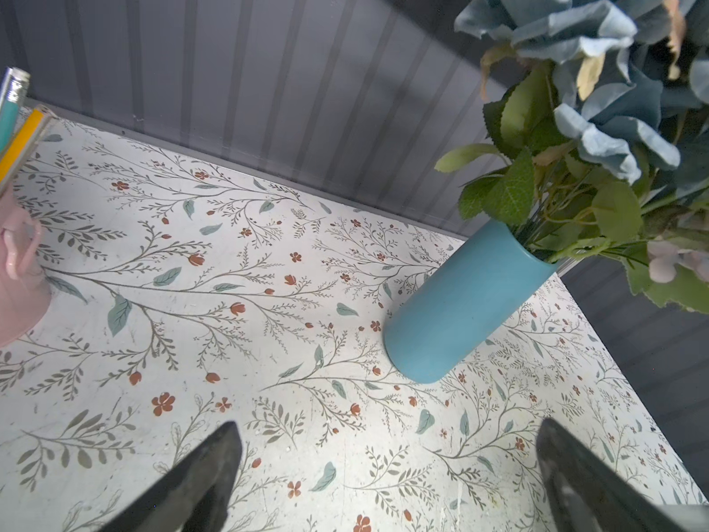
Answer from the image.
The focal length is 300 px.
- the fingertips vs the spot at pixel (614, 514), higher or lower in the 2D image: Higher.
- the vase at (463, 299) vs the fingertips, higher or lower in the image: Higher.
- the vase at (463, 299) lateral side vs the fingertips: Right.
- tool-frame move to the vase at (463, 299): Right by 3.1 inches, down by 2.8 inches, forward by 7.4 inches.
